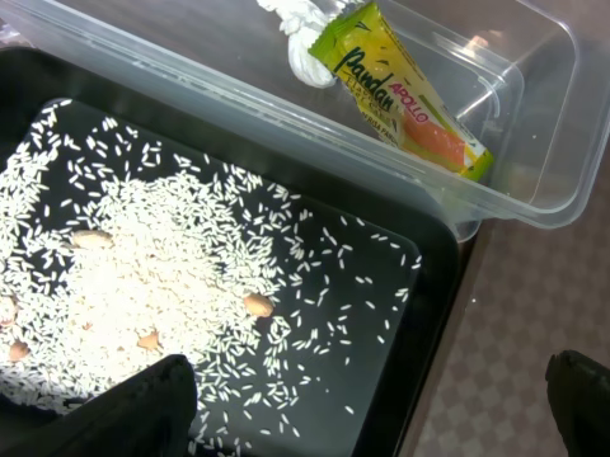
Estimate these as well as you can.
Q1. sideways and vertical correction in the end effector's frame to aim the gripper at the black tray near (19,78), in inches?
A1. 7.3 inches to the left and 1.9 inches up.

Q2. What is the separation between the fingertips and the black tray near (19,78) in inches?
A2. ~9.8 inches.

